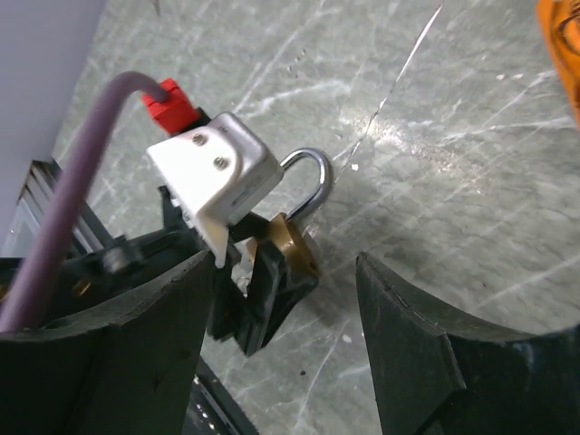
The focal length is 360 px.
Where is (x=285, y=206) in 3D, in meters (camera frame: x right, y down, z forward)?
(-0.011, -0.009, 0.336)

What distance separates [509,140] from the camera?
0.788ft

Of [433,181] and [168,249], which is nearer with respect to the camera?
[168,249]

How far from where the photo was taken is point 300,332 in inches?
12.49

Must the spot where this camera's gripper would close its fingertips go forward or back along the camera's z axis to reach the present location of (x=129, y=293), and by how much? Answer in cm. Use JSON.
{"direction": "back", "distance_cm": 5.0}

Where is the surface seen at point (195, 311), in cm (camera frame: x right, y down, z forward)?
(-3.6, 3.4, 12.5)

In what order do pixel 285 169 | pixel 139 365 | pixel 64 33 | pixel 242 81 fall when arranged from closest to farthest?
1. pixel 139 365
2. pixel 285 169
3. pixel 242 81
4. pixel 64 33

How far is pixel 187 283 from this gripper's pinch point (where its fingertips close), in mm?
45

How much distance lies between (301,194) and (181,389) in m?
0.232

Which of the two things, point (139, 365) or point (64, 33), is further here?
point (64, 33)

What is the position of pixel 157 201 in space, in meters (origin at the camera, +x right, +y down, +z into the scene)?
(-0.173, -0.017, 0.442)

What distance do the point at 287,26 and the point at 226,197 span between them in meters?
0.266

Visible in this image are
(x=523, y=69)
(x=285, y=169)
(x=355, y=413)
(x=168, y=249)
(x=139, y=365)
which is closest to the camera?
(x=139, y=365)

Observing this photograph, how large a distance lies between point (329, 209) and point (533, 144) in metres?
0.155

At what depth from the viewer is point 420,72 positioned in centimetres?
27.6

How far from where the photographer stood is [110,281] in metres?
0.187

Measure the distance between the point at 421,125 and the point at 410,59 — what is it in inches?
2.21

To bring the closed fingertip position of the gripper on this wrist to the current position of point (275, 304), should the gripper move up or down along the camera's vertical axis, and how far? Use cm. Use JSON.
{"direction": "down", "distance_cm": 4.2}

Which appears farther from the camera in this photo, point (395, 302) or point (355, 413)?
point (355, 413)

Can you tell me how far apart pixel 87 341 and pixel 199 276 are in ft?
0.221

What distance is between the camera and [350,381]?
0.946ft

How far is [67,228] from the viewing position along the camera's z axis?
0.107 metres

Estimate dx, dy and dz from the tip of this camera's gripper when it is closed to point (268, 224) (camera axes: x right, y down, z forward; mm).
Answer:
(-21, -10, 181)

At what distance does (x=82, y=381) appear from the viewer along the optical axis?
2.40 inches

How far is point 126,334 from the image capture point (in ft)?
0.251

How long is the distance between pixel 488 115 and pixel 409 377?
22.7 centimetres

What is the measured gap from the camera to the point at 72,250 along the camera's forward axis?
1.746ft
